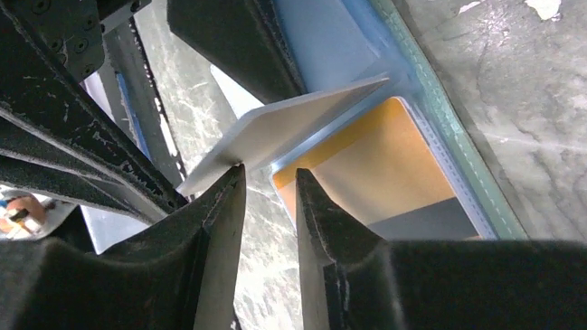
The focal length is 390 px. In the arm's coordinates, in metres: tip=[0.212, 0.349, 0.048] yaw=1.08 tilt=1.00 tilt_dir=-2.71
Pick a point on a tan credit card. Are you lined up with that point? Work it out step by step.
Tan credit card: at (373, 165)
Spot straight below the gripper: (318, 157)
Gap right in the image ≈ 0.027 m
Gap up in the image ≈ 0.005 m (measured parallel to the ground, though from here the point appears below the landing spot)
Image right, in the arm's axes = (cos(yaw), sin(yaw)) = (cos(1.08), sin(1.08)) = (0.471, 0.882)
Image up, in the arm's axes = (-sin(yaw), cos(yaw)) = (-0.882, 0.471)
Move = gap right * image right + gap up * image up = 0.027 * (0.471, 0.882) + 0.005 * (-0.882, 0.471) = (0.008, 0.026) m
Goal = tip + move = (0.212, 0.349) + (0.008, 0.026) = (0.220, 0.375) m
Distance to move = sqrt(0.008^2 + 0.026^2) = 0.027 m
Lined up (within 0.02 m)? 0.027 >= 0.02, so no
